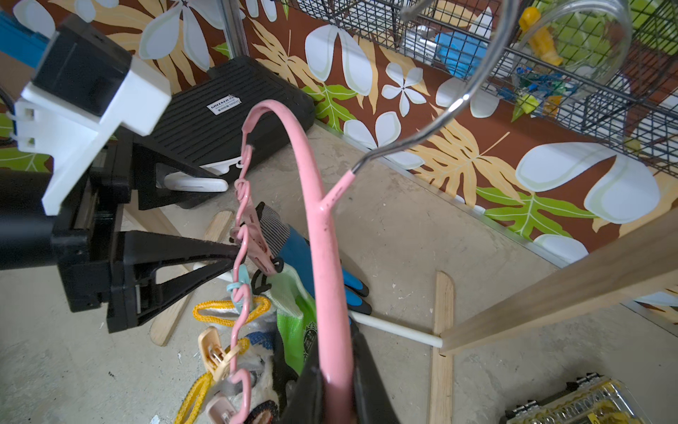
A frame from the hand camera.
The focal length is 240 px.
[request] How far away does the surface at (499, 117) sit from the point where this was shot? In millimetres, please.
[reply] 407mm
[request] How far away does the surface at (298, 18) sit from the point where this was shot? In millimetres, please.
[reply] 517mm
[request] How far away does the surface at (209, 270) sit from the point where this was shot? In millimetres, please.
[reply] 185mm
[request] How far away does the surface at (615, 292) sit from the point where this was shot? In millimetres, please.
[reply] 135mm
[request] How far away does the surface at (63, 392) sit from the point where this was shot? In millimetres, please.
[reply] 320mm
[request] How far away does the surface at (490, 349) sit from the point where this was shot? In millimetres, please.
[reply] 383mm
